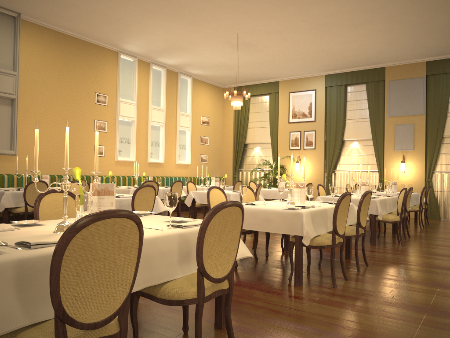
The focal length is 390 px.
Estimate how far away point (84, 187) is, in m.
5.745
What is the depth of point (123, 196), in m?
5.512
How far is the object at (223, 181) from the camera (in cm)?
829.7
